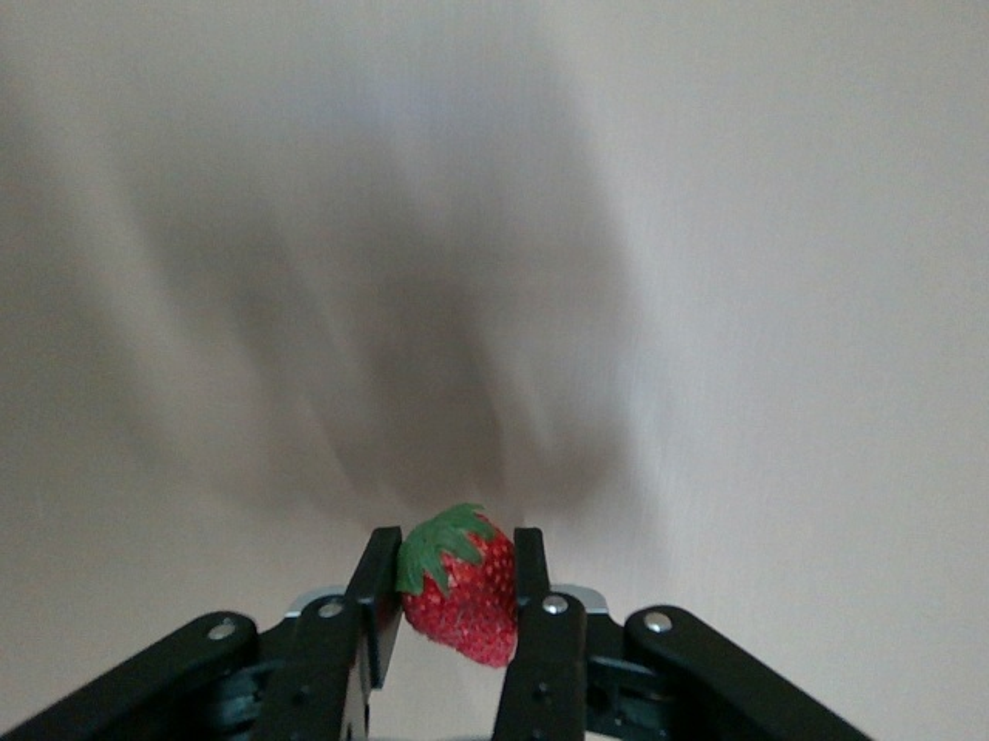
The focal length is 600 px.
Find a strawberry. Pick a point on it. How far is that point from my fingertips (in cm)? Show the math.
Where the fingertips would meet: pixel (459, 590), depth: about 16.4 cm
Strawberry: pixel (455, 582), depth: about 13.2 cm
Ahead = object depth - fingertip depth = 13.2 - 16.4 = -3.2 cm
Right of the fingertips: about 0.1 cm
Down from the fingertips: about -1.3 cm
Straight-line distance = sqrt(ahead^2 + right^2 + down^2) = sqrt((-3.2)^2 + 0.1^2 + (-1.3)^2) = 3.5 cm
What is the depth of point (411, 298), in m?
0.164
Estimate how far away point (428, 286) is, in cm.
16.4
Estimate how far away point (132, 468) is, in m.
0.171
